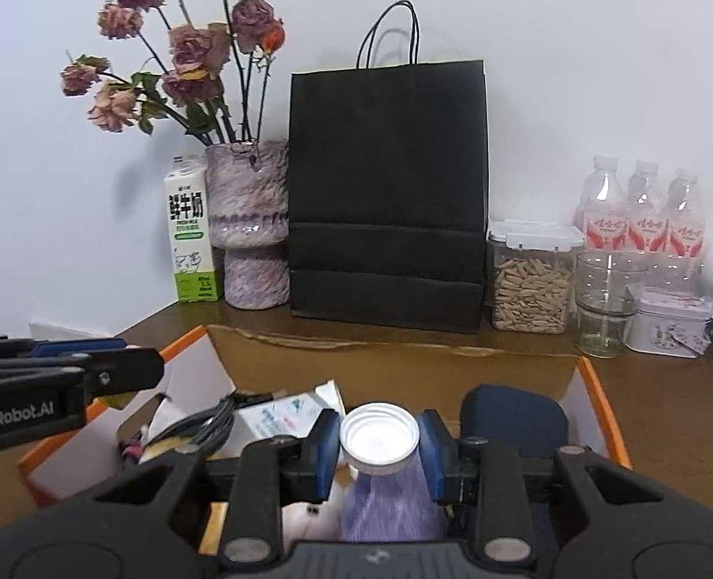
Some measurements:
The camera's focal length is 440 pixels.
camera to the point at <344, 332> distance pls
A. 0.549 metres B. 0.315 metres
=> A
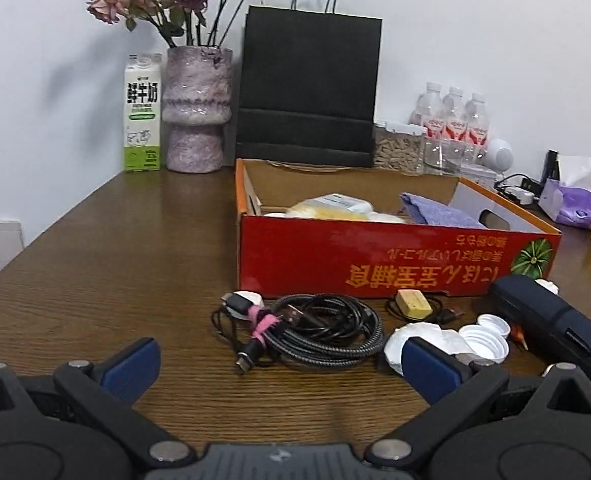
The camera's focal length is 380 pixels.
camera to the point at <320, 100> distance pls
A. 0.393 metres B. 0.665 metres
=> B
